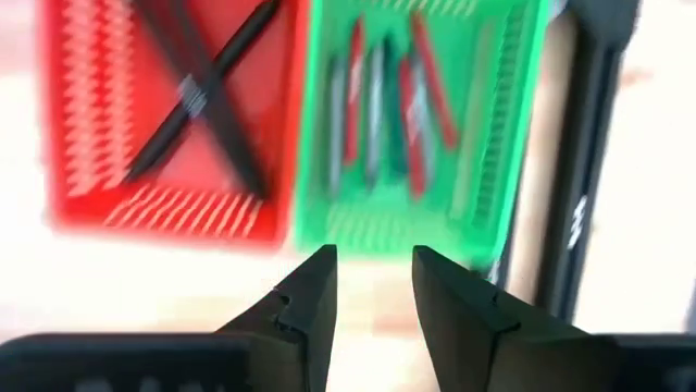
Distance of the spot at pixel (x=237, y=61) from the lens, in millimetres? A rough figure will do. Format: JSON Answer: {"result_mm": 209}
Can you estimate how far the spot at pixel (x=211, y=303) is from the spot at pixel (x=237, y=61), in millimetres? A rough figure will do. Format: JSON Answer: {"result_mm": 161}
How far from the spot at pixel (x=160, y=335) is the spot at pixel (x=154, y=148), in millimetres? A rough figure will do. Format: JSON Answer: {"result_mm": 205}
